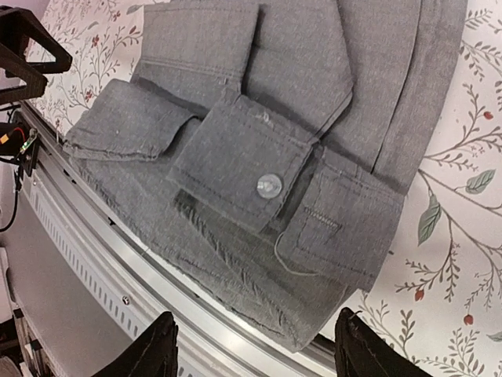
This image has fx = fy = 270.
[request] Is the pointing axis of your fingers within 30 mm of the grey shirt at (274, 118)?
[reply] no
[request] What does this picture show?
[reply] A rumpled grey garment on a floral-patterned surface, seen from just above the gripper.
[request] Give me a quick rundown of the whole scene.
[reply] A grey cloth garment lies partly folded on a light surface with a floral print. Dark gripper fingers poke in at the bottom edge, and a long metallic-looking strip runs along the lower left. More black hardware is visible at the upper left.
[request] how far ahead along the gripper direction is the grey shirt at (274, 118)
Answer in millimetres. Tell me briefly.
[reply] 74 mm in the pointing direction.
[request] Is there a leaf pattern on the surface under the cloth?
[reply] Yes, leaves on thin stems.
